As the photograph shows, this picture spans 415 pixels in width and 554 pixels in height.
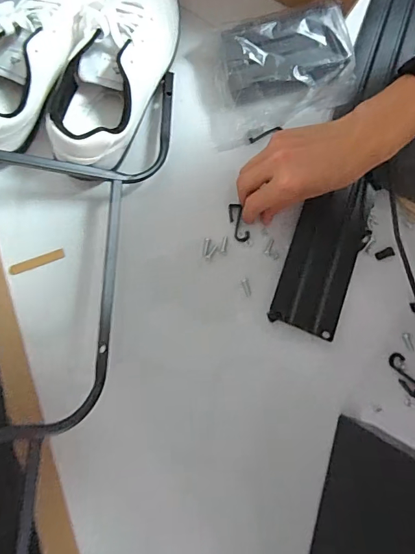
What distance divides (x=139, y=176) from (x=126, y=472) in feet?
1.087

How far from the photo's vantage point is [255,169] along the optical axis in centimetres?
40.7

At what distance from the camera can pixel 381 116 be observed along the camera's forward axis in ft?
1.232

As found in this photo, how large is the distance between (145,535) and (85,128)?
426 millimetres

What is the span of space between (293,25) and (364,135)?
0.525 ft

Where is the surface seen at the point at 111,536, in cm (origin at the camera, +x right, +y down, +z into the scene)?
(-10.2, 24.5, 48.7)

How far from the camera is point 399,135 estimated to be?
0.377 metres

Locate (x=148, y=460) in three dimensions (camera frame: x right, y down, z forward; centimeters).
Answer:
(-7.3, 19.4, 53.8)

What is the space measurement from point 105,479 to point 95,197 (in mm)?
309

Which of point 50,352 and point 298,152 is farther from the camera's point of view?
point 50,352

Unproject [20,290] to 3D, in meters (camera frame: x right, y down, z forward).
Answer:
(-0.203, 0.006, 0.446)

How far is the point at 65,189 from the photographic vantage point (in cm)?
47.0

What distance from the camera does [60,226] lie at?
454mm

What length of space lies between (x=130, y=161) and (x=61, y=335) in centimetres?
19.7

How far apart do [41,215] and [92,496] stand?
304 mm

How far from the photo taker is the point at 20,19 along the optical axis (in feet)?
1.231

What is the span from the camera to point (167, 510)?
1.689 feet

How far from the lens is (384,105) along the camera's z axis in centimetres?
37.7

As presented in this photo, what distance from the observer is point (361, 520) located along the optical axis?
48.3cm
